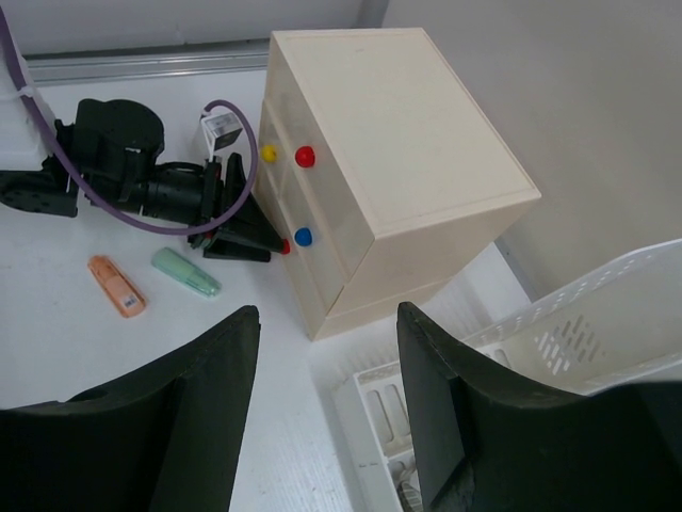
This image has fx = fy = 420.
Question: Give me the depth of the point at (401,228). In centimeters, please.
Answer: 30.7 cm

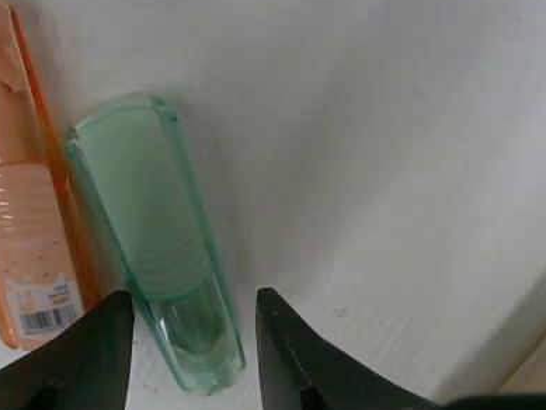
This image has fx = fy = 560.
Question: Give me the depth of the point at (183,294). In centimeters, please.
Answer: 13.8 cm

